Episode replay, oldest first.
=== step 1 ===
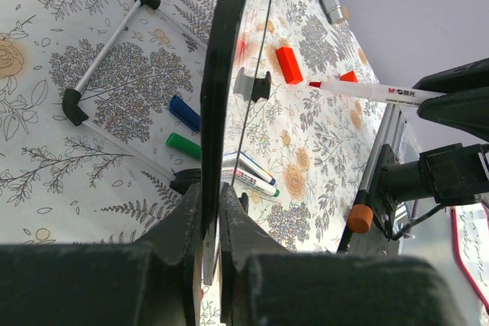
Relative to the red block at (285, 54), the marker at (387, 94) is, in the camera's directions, 0 centimetres to the right, 10 centimetres down and 25 centimetres back.
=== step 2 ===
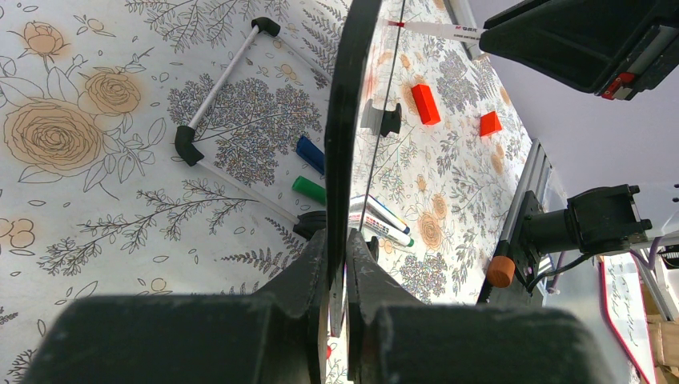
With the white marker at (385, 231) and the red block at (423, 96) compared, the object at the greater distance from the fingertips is the red block.
